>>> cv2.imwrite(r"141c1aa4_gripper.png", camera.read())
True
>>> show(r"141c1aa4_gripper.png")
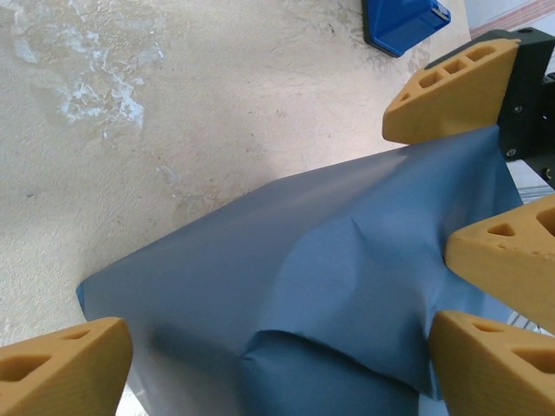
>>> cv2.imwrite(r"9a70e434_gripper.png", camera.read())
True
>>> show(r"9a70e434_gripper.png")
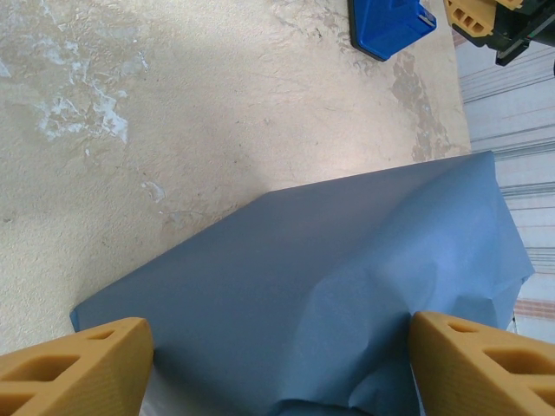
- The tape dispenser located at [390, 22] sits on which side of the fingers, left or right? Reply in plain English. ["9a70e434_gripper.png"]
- Right.
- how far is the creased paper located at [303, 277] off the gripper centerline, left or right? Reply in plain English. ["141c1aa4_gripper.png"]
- 0.006 m right or so.
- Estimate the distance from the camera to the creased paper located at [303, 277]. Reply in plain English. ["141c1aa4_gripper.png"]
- Looks like 0.081 m.
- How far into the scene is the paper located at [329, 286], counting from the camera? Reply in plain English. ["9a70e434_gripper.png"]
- Depth: 0.086 m.
